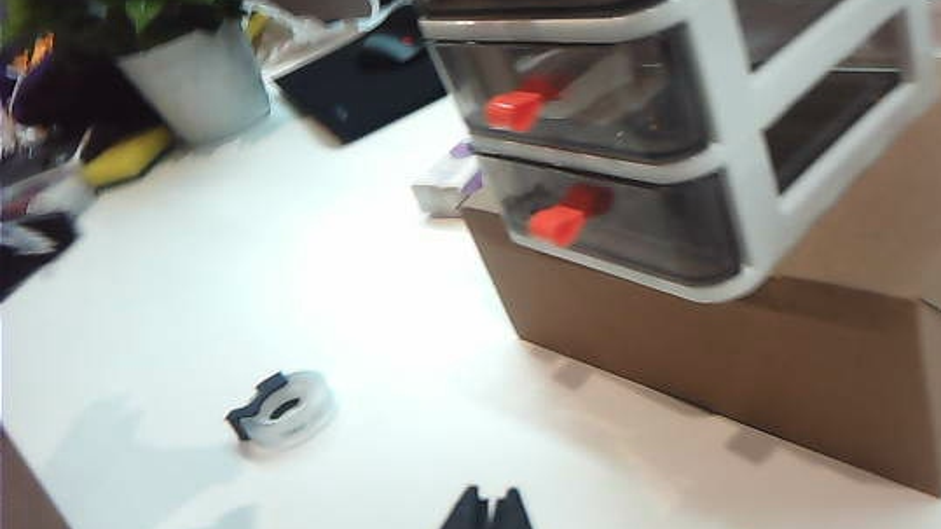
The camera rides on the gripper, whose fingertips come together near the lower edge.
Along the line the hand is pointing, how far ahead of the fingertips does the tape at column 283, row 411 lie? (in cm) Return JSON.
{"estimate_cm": 27.1}
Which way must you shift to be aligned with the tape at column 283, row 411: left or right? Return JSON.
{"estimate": "left"}
